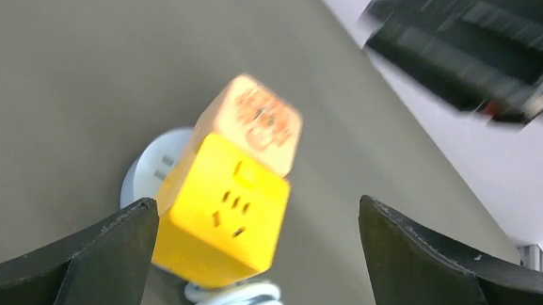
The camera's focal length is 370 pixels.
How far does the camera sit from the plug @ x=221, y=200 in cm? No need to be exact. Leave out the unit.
19
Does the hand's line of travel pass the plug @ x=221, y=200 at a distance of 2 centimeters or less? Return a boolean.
False
